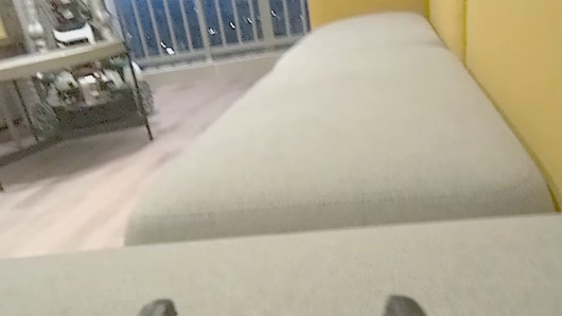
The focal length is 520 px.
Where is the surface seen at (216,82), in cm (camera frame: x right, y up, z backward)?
(-45.9, 52.4, -392.6)

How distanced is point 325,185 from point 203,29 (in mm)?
3707

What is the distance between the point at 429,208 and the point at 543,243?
23.5 cm

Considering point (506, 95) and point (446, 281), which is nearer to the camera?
point (446, 281)

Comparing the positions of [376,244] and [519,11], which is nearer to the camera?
[376,244]

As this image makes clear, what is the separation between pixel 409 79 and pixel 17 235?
1.28m

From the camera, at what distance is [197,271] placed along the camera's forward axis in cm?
41.4

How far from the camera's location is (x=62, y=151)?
264.0 centimetres

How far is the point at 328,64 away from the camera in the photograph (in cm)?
140.0

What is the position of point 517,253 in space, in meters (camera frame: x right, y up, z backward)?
(0.167, -0.067, -0.364)

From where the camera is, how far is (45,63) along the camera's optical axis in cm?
208.7

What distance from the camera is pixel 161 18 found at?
4.21 metres

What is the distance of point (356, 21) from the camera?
2.60 m

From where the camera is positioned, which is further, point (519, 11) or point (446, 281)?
point (519, 11)

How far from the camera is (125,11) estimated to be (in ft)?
13.90

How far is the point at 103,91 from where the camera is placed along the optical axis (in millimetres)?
3176

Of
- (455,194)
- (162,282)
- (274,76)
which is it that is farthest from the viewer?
(274,76)

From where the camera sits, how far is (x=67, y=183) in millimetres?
2108

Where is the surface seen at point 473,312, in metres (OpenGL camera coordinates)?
(0.114, -0.090, -0.299)

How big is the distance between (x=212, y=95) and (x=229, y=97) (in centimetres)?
15.6

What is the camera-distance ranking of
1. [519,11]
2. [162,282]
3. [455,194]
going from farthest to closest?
1. [519,11]
2. [455,194]
3. [162,282]

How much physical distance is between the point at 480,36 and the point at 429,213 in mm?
797

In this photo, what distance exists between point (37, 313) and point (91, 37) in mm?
2846
